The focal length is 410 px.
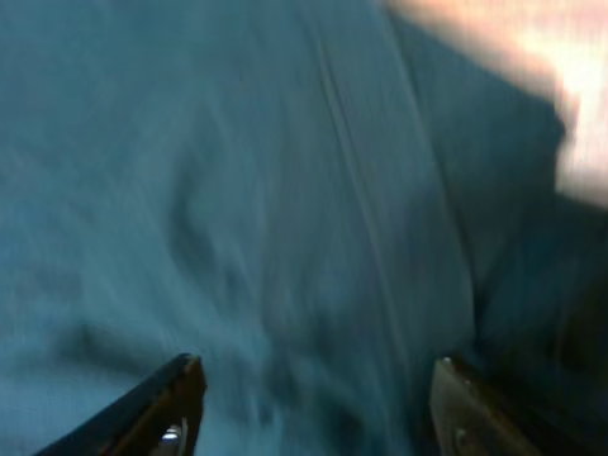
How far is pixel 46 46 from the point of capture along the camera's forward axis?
0.701 feet

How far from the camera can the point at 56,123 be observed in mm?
208

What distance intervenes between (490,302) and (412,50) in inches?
3.03

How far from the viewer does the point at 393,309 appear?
111 millimetres

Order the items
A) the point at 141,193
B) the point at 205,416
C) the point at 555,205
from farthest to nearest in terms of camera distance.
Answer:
1. the point at 141,193
2. the point at 205,416
3. the point at 555,205

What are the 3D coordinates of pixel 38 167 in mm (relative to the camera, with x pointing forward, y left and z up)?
(215, 137, 31)

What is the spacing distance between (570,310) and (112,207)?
179 millimetres

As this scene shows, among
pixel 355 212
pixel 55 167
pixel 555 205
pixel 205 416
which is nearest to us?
pixel 555 205

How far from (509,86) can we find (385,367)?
0.085 m

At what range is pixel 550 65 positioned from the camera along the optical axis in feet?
0.351

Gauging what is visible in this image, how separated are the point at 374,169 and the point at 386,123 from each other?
14 mm

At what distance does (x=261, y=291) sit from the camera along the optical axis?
13.6cm

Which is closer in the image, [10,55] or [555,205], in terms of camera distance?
[555,205]

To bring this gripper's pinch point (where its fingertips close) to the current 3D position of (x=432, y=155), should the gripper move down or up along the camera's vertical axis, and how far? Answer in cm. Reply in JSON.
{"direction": "up", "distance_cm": 5.5}

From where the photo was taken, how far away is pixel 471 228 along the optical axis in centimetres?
10.3

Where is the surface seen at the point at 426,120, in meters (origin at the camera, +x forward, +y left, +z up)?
(0.116, -0.035, 0.031)

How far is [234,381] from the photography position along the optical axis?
0.144 meters

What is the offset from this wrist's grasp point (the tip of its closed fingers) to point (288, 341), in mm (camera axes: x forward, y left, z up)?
(32, 8, 0)

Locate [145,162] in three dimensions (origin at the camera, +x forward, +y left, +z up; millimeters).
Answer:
(179, 68, 28)

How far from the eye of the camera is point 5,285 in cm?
22.8

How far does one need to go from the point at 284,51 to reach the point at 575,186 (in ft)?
0.335

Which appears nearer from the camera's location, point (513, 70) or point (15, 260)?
point (513, 70)

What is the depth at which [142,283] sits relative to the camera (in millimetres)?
177

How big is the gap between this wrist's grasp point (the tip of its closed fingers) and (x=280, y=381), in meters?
0.037

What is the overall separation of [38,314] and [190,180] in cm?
12.3

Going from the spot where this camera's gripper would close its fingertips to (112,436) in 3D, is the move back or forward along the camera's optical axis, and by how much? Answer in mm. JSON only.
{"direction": "back", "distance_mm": 36}

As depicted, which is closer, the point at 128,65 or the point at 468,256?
the point at 468,256
